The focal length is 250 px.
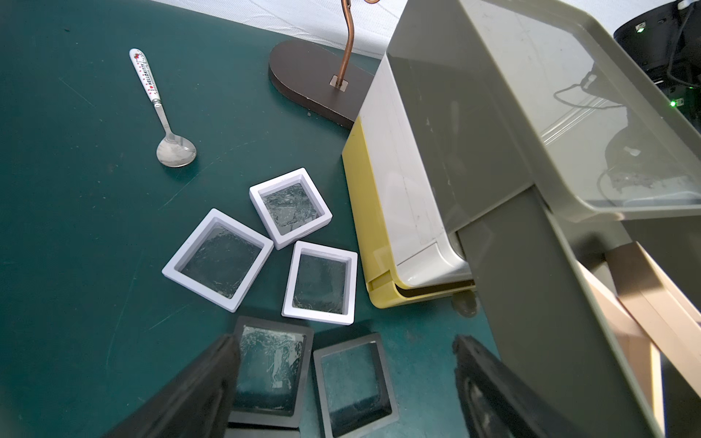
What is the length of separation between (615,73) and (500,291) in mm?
221

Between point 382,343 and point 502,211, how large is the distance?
168 mm

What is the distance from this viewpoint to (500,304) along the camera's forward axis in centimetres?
13.1

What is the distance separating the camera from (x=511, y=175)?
0.405 ft

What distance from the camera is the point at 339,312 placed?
248 millimetres

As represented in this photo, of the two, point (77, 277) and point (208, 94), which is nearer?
point (77, 277)

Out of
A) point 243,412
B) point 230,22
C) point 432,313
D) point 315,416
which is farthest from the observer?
point 230,22

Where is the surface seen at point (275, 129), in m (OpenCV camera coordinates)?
(-0.096, -0.103, 0.325)

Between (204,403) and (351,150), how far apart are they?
0.27 m

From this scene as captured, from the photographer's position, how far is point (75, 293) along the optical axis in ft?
0.65

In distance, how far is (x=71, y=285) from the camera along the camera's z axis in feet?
0.65

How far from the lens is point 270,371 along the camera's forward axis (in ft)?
0.70

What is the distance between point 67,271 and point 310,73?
1.121ft

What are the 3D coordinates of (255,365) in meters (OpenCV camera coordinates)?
(-0.080, 0.123, 0.212)

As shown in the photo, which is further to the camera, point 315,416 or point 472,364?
point 315,416

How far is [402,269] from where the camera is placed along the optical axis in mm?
216

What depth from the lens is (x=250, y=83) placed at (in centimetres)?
34.7
